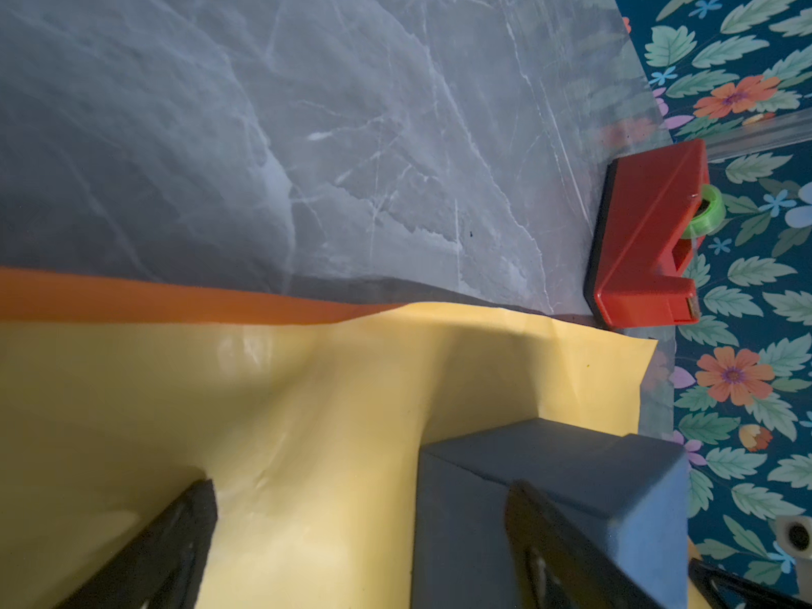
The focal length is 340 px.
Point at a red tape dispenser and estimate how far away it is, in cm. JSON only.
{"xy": [647, 239], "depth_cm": 28.2}
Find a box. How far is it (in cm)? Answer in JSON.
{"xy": [556, 462], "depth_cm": 14.4}
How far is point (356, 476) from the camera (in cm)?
13.1
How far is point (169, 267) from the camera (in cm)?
9.3
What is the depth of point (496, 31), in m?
0.203
